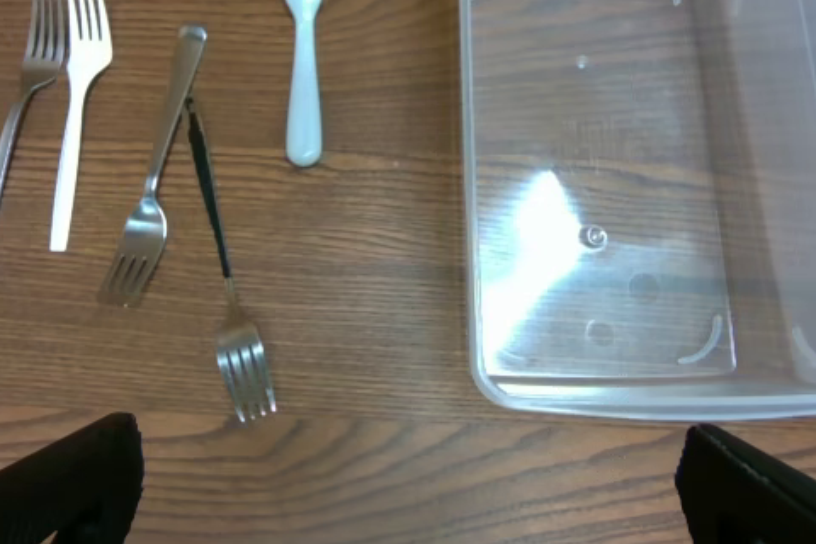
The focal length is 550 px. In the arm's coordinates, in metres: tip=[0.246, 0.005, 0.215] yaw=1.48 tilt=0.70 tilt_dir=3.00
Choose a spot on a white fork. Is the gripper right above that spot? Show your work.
White fork: at (89, 16)
Going straight down, the gripper lands at: (392, 402)
Offset right in the image ~ -0.203 m
Offset up in the image ~ 0.242 m
Image right, in the arm's axes = (cos(yaw), sin(yaw)) = (cos(1.48), sin(1.48)) = (0.091, 0.996)
Image up, in the arm's axes = (-sin(yaw), cos(yaw)) = (-0.996, 0.091)
Move = offset right * image right + offset up * image up = -0.203 * (0.091, 0.996) + 0.242 * (-0.996, 0.091) = (-0.260, -0.180) m
Goal = tip + move = (0.246, 0.005) + (-0.260, -0.180) = (-0.014, -0.175) m
Distance to move = sqrt((-0.260)**2 + (-0.180)**2) = 0.316 m
Lined up (within 0.02 m)? 0.316 >= 0.02, so no
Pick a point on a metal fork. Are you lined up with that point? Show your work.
Metal fork: at (46, 46)
Going straight down, the gripper lands at: (392, 402)
Offset right in the image ~ -0.227 m
Offset up in the image ~ 0.218 m
Image right, in the arm's axes = (cos(yaw), sin(yaw)) = (cos(1.48), sin(1.48)) = (0.091, 0.996)
Image up, in the arm's axes = (-sin(yaw), cos(yaw)) = (-0.996, 0.091)
Move = offset right * image right + offset up * image up = -0.227 * (0.091, 0.996) + 0.218 * (-0.996, 0.091) = (-0.238, -0.206) m
Goal = tip + move = (0.246, 0.005) + (-0.238, -0.206) = (0.008, -0.201) m
Distance to move = sqrt((-0.238)**2 + (-0.206)**2) = 0.315 m
Lined up (within 0.02 m)? 0.315 >= 0.02, so no
